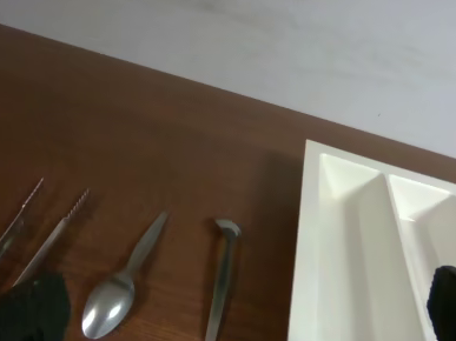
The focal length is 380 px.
If the short metal utensil located at column 231, row 231 were picked up and set down at the spoon located at column 111, row 298, it would have traveled across the image to the left.
Considering only the image's vertical axis, the way the short metal utensil located at column 231, row 231 lies from the spoon located at column 111, row 298 is up.
